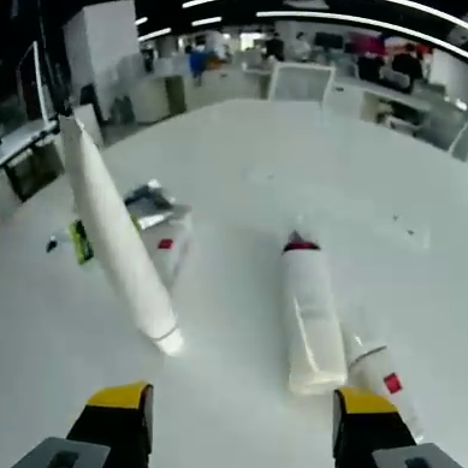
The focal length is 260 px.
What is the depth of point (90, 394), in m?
0.18
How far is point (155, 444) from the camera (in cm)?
15.3
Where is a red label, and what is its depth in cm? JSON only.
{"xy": [391, 380], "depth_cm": 14.7}
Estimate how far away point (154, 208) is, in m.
0.34
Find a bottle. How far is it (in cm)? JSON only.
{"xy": [313, 335], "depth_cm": 16.8}
